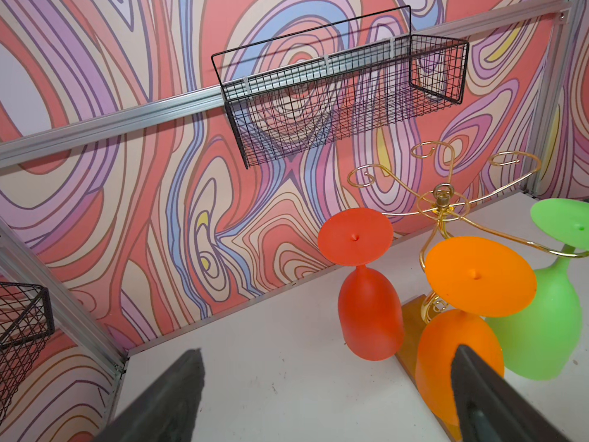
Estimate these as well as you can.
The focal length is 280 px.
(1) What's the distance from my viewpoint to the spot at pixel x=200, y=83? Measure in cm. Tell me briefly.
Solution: Estimated at 50.5 cm.
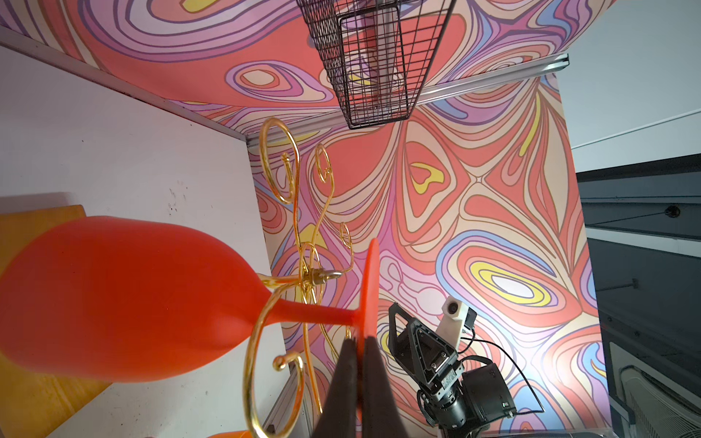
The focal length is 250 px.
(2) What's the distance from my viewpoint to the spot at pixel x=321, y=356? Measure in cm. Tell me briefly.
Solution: Estimated at 82.4 cm.
